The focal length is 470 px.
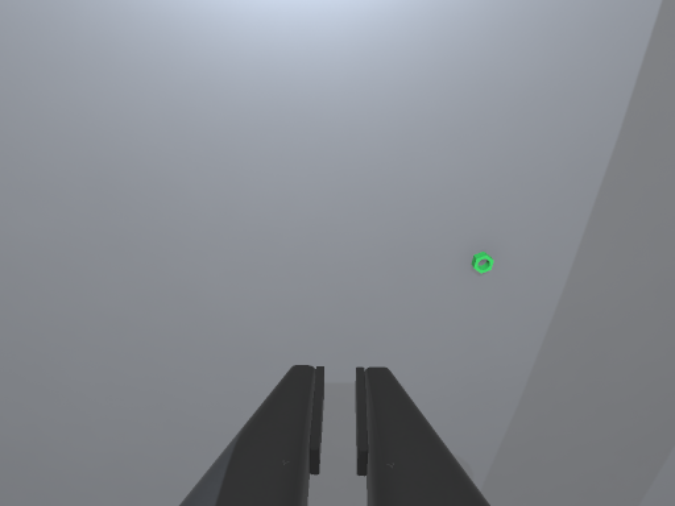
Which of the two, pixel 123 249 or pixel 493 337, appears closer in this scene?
pixel 123 249

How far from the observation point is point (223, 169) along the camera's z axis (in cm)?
22.9

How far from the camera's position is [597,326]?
0.908 feet

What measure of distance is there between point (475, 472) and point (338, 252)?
0.646 feet

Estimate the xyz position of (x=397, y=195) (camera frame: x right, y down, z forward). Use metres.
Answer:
(0.030, -0.029, 0.238)

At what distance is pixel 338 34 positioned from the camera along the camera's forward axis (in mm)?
205

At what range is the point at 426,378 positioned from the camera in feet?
0.953

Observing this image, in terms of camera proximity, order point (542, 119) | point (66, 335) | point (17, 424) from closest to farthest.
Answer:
point (542, 119), point (66, 335), point (17, 424)

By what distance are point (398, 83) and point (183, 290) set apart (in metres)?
0.155

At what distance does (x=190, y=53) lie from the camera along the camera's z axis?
0.677ft

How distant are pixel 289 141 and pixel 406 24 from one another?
7.3cm

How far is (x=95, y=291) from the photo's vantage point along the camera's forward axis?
257 mm

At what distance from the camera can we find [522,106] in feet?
0.723

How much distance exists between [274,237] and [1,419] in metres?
0.216

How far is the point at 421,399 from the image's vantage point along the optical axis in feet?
0.977

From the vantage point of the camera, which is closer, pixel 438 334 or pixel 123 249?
pixel 123 249

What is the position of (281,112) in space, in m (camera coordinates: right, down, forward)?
(-0.026, -0.065, 0.218)
